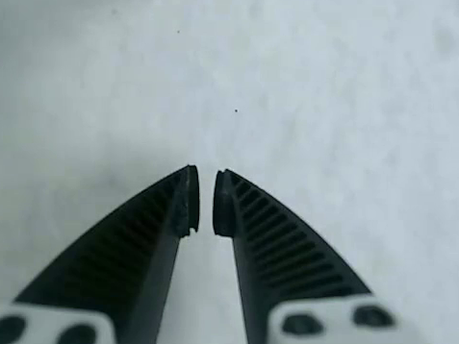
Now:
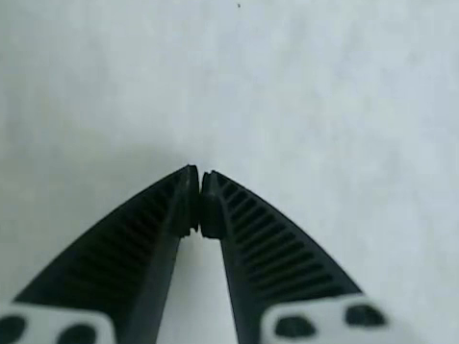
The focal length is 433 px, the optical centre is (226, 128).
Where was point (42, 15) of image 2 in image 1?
[65, 116]
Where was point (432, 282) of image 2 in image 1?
out of view
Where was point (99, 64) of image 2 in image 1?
[113, 159]
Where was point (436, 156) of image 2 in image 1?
[419, 244]
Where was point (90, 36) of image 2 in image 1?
[107, 134]
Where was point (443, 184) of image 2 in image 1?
[427, 272]
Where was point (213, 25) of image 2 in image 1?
[215, 124]
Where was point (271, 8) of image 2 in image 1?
[266, 109]
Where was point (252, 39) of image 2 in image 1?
[249, 137]
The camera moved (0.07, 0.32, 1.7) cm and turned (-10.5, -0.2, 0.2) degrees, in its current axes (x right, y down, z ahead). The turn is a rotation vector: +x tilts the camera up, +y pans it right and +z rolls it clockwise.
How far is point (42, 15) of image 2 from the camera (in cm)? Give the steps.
In image 1: (65, 116)
Lens distortion: small
Without the rotation = (65, 116) rotated by (10.5, 0.2, -0.2) degrees = (63, 36)
Disparity in x = 63 − 42 = 21 px
Pixels from centre = 63 − 226 = -163 px
Depth = (focal length × move right − pixels from centre × move ahead) / disparity = (433 × 0.07 − (-163) × 1.7) / 21 = (30.31 − (-277.1)) / 21 = 307.41 / 21 = 14.6 cm
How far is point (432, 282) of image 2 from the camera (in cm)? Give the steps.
In image 1: out of view, so can't triangulate
Estimated depth ≈ 13.6 cm
